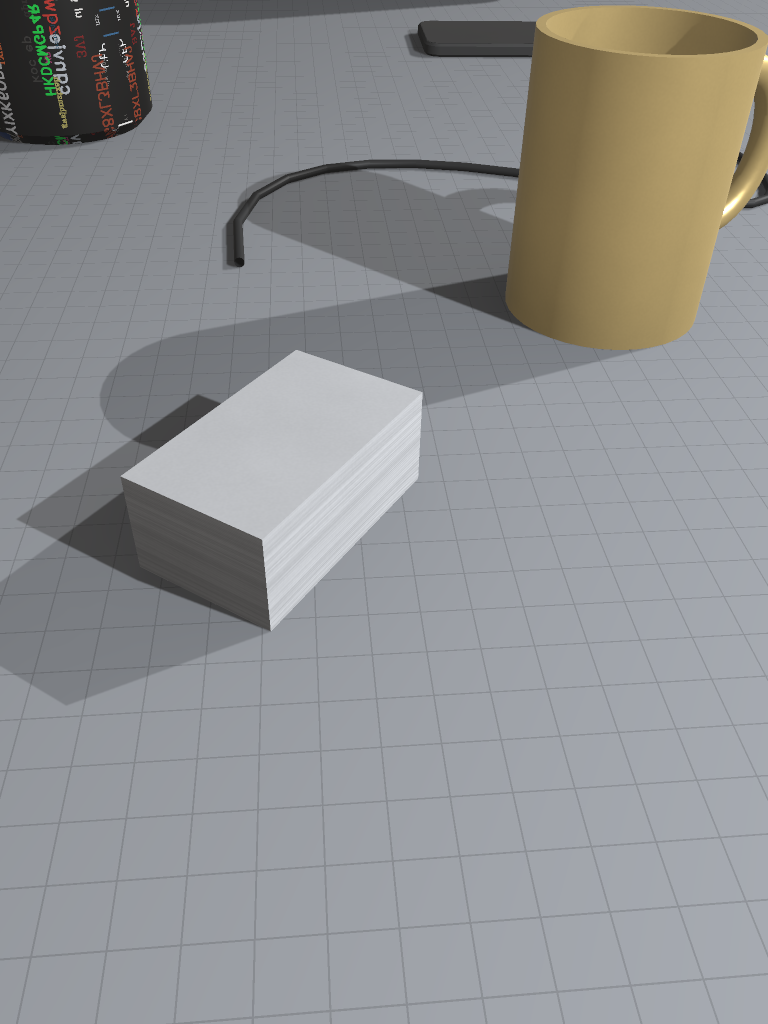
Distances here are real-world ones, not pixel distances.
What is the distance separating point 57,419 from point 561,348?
0.531 feet

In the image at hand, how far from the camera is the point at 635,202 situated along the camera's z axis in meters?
0.27

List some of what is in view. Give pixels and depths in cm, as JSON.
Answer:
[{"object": "mug", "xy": [632, 169], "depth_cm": 26.2}]

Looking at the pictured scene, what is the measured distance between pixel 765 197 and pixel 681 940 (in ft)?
1.14

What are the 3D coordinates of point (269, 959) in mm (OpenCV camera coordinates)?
(-19, 73, 145)

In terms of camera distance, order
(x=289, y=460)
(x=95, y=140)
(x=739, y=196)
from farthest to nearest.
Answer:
1. (x=95, y=140)
2. (x=739, y=196)
3. (x=289, y=460)

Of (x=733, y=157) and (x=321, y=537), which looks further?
(x=733, y=157)

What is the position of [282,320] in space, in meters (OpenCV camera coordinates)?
(-0.035, -0.067, 0.311)

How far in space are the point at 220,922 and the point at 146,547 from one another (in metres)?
0.09

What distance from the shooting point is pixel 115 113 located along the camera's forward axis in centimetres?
44.7

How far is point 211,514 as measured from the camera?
0.19m

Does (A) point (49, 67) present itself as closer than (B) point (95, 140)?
Yes

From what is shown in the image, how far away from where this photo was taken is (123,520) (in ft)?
0.75

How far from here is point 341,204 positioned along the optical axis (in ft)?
1.29

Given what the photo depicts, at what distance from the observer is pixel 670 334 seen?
0.30 metres

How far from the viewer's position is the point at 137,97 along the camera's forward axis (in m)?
0.46

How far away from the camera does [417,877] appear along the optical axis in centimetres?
15.7

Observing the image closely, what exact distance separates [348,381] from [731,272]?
195mm
